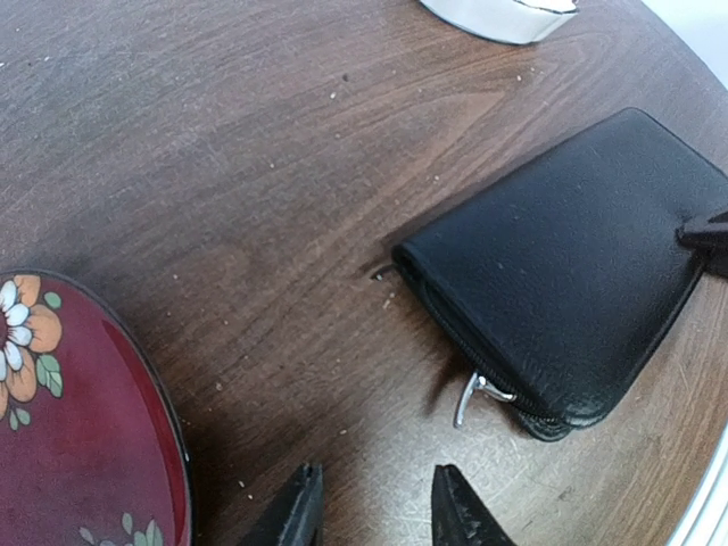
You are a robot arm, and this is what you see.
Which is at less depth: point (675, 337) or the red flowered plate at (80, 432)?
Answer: red flowered plate at (80, 432)
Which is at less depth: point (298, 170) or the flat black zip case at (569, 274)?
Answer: flat black zip case at (569, 274)
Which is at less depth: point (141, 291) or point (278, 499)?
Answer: point (278, 499)
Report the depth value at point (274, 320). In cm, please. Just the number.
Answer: 14.5
